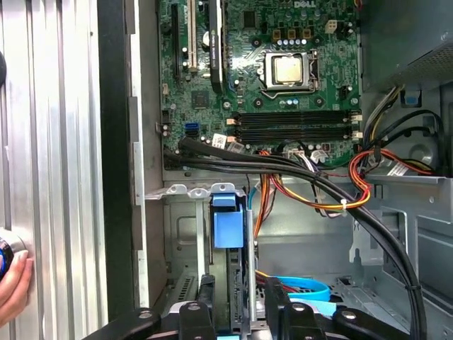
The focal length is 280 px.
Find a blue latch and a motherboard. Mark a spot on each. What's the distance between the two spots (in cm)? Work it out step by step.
Blue latch: pixel (228, 222), depth ≈ 20.5 cm
Motherboard: pixel (260, 74), depth ≈ 34.1 cm
Gap across the image ≈ 16.1 cm
Depth gap = 34.1 − 20.5 = 13.6 cm
Total distance = √(gap across the image² + depth gap²) = √(16.1² + 13.6²) = 21.1 cm
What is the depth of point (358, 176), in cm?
30.6
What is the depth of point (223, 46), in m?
0.275
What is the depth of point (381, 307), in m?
0.293
